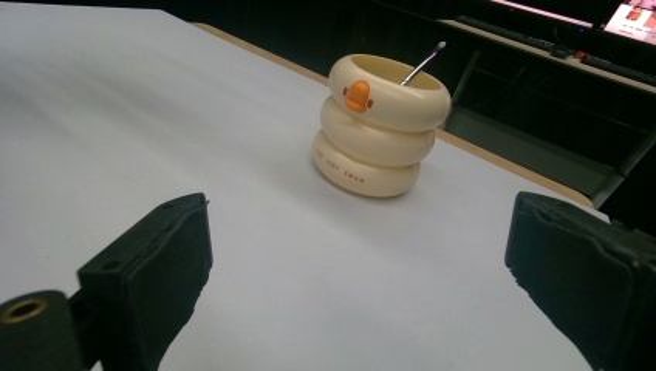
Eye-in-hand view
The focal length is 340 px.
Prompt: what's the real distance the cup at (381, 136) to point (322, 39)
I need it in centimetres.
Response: Estimated: 156.1 centimetres.

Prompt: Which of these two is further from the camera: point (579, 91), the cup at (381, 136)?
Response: Point (579, 91), it's more distant.

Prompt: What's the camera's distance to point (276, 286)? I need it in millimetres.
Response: Depth: 195 millimetres.

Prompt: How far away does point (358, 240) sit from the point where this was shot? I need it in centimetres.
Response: It's roughly 24.6 centimetres from the lens.

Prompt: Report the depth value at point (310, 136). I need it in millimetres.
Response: Close to 366 millimetres.

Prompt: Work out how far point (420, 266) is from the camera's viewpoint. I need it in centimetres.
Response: Estimated at 23.9 centimetres.

